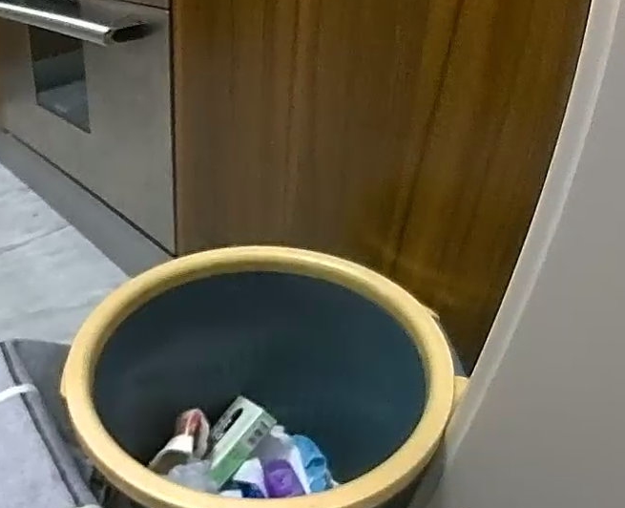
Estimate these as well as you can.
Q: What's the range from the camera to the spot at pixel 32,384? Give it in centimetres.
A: The spot at pixel 32,384 sits about 37.9cm away.
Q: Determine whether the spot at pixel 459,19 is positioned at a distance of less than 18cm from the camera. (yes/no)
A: No.
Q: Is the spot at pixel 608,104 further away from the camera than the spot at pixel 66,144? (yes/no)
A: No.
